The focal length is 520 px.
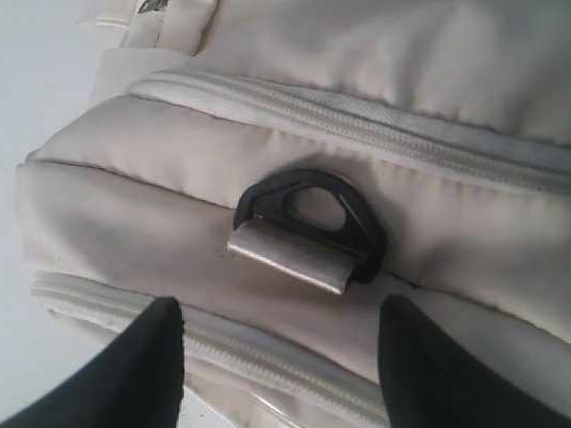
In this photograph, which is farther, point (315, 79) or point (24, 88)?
point (24, 88)

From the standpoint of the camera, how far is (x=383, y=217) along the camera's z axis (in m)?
0.149

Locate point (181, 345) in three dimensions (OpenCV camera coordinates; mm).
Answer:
(-23, 29, 115)

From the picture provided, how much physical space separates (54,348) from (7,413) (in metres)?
0.060

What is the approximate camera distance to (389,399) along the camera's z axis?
110mm

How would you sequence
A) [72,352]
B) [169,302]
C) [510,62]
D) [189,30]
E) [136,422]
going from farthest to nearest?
[72,352] → [189,30] → [510,62] → [169,302] → [136,422]

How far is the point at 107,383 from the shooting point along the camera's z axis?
8.1 centimetres

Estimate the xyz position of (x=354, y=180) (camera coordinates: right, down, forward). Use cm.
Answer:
(2.0, -1.0, 15.1)

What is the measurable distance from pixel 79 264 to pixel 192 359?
0.176ft

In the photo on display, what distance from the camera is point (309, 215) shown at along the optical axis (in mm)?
159

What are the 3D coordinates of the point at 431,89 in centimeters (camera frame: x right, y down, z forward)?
(4.0, -3.4, 14.1)

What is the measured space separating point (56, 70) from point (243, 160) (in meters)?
0.338

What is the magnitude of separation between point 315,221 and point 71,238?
89 mm

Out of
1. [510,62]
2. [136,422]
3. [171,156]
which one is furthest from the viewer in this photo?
[171,156]

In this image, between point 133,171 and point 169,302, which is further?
point 133,171

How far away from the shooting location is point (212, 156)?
0.170 metres

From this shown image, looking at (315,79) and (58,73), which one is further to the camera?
(58,73)

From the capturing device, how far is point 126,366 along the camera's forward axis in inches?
3.38

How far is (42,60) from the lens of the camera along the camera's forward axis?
43.9 centimetres

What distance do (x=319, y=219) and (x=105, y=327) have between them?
0.083m

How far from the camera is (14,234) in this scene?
41.9 cm

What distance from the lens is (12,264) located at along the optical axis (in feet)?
1.357

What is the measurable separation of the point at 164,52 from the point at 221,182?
0.148 meters
